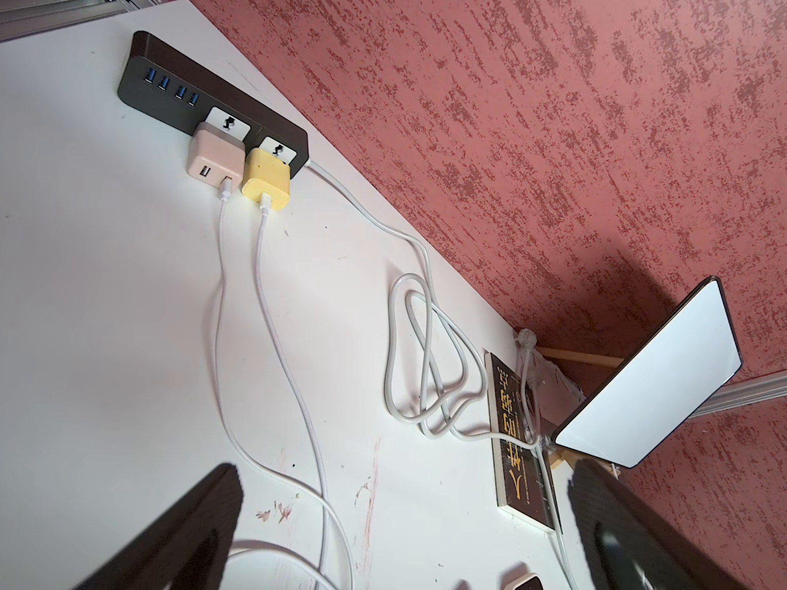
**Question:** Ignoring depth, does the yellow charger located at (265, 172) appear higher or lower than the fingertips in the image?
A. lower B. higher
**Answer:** B

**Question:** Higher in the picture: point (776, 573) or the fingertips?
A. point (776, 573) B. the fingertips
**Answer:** B

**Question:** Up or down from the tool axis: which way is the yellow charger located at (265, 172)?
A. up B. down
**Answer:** A

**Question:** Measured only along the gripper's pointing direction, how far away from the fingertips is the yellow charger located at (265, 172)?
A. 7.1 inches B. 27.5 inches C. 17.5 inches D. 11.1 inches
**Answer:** D

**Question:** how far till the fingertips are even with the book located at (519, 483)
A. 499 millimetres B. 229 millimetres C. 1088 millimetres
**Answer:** B

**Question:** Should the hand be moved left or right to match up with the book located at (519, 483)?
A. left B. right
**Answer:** B

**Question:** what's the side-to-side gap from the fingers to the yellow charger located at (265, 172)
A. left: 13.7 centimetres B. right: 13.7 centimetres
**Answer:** A

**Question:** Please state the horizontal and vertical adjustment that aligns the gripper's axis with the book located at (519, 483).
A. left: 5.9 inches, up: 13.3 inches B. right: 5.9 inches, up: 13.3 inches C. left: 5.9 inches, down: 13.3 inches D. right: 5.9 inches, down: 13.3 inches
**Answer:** D

